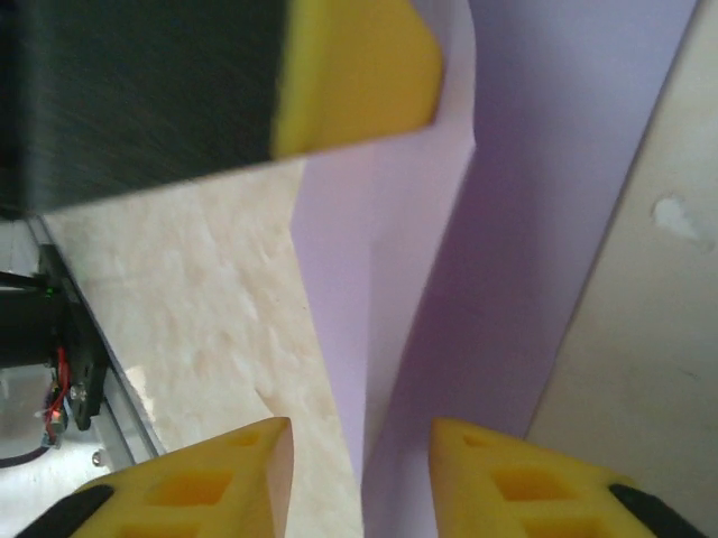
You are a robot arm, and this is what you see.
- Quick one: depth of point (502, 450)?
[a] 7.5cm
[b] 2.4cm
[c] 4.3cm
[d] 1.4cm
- a
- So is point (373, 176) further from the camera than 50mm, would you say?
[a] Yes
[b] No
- a
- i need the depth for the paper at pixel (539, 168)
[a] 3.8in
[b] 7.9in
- a
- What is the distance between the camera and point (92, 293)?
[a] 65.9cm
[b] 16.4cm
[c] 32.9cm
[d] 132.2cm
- c
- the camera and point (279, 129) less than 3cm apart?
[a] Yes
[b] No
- b
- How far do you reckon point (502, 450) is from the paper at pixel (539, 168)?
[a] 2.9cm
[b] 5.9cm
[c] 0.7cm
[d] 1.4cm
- b
